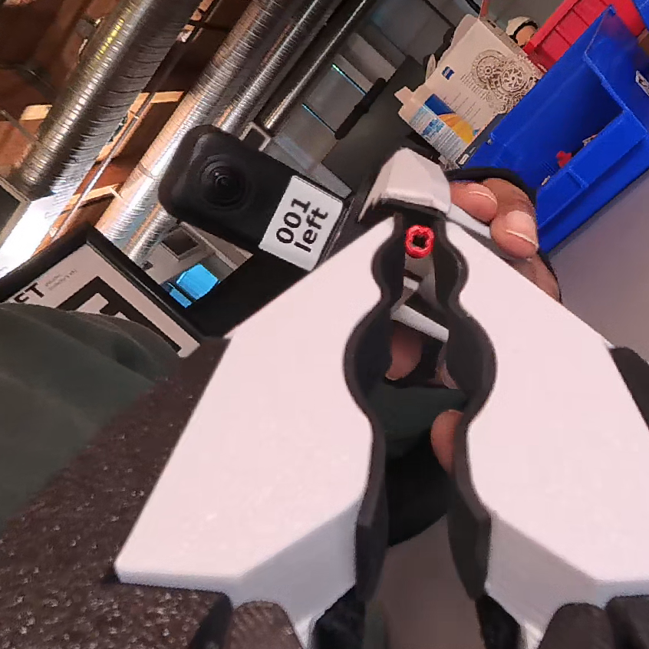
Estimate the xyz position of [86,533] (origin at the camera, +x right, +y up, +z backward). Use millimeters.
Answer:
(-25, -22, -74)

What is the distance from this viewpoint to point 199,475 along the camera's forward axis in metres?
0.079

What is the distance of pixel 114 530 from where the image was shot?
0.074 meters

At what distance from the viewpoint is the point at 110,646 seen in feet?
0.210

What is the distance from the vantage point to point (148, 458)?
0.268 feet

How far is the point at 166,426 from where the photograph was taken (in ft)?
0.283

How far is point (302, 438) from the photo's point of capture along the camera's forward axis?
0.268ft

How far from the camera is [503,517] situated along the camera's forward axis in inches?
2.71

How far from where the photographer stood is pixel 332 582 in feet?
0.243

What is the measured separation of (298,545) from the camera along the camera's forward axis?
0.069 metres
